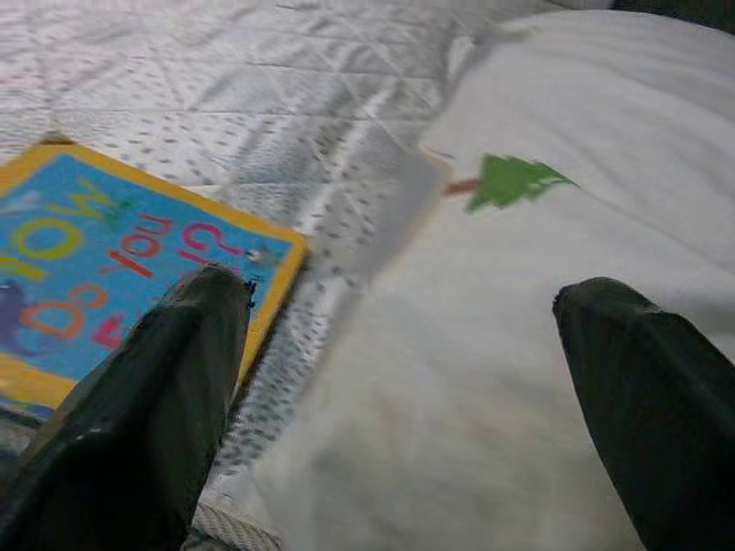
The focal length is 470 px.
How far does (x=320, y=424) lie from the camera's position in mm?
175

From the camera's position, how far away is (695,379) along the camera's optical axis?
63 mm

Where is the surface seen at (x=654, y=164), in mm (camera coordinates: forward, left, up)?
(187, -115, 43)

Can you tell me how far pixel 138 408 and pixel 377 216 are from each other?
33.3 cm

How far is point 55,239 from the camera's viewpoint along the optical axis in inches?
10.38

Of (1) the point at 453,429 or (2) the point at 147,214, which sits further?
(2) the point at 147,214

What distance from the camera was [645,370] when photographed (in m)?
0.071

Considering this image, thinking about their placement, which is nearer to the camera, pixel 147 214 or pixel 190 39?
pixel 147 214

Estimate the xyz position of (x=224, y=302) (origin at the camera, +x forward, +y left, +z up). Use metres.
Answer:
(0.085, 0.026, -0.006)

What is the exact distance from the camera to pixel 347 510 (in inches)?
6.31

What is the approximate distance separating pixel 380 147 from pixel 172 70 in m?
0.209

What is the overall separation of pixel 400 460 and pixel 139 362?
0.369ft

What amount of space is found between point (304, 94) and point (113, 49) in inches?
7.17

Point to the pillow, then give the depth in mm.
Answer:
(517, 346), 151 mm

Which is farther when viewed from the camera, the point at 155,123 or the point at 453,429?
the point at 155,123

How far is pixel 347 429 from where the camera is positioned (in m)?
0.166

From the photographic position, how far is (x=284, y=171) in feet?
1.258

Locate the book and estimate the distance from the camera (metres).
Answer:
[102,276], 0.257 metres

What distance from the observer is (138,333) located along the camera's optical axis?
6.9 cm
